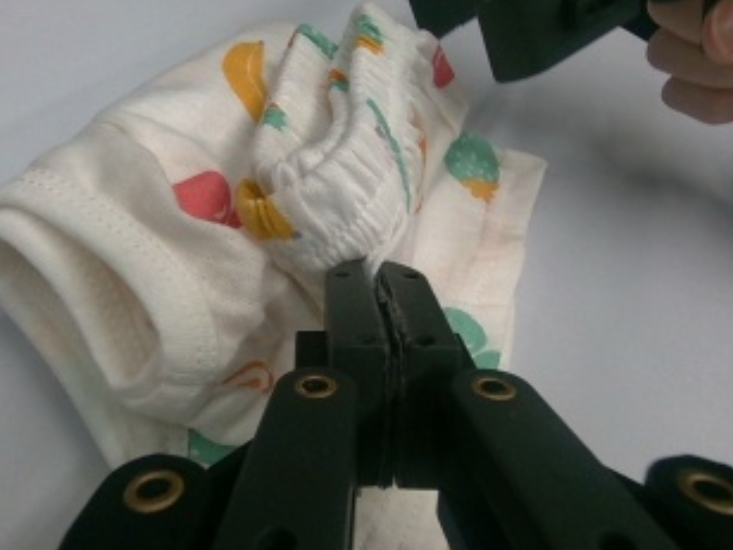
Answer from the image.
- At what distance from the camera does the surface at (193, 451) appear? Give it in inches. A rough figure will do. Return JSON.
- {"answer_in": 3}
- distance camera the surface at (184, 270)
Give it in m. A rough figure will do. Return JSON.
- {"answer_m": 0.09}
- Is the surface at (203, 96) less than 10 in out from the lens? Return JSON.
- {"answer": true}
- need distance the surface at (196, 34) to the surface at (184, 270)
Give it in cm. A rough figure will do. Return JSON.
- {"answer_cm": 14}
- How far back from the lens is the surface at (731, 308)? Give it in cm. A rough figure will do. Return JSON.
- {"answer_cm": 22}
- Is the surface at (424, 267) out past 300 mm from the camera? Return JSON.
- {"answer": false}
